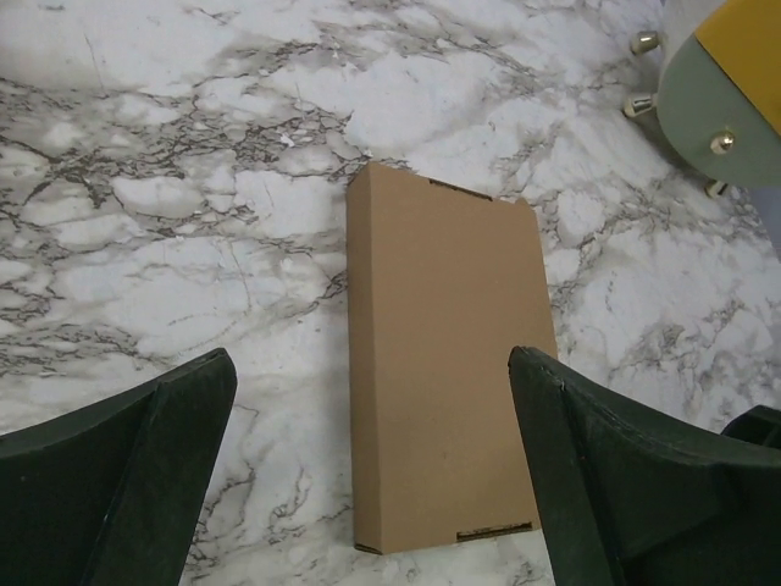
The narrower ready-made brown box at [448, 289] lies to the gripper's right.
